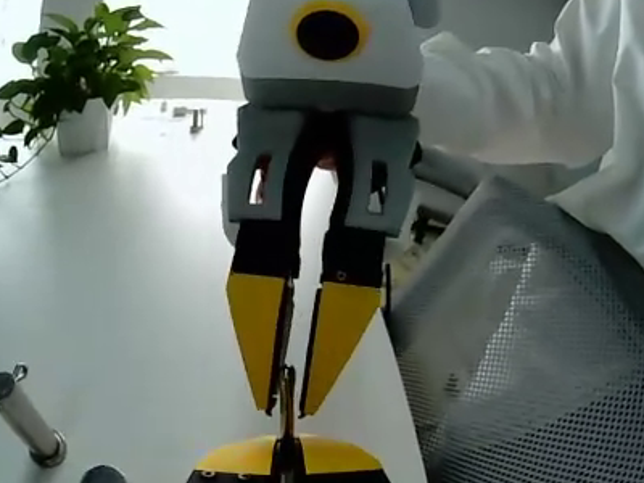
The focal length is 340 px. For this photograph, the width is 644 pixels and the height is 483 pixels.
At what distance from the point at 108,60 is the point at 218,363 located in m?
0.711

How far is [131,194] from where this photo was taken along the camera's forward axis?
44.9 cm

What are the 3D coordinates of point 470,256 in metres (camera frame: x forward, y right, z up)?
(0.265, 0.124, -0.009)

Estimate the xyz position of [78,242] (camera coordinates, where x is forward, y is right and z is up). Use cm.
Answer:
(31.5, -27.4, 0.8)

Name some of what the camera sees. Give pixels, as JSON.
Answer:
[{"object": "mesh chair", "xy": [549, 380]}]

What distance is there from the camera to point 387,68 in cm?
12.3

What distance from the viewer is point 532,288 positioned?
0.714ft

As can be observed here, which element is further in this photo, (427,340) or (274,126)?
(427,340)

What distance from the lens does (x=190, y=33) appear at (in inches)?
76.05

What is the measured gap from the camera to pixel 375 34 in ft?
0.365

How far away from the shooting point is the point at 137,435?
6.07 inches

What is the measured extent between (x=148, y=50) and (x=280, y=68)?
0.665 metres

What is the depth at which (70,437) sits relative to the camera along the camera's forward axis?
0.135 meters

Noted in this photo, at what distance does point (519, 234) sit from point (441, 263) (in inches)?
2.92

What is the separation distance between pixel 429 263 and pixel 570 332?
0.143m

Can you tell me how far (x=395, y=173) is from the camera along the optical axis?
5.39 inches

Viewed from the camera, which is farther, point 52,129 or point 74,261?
point 52,129

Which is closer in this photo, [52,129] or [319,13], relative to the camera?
[319,13]
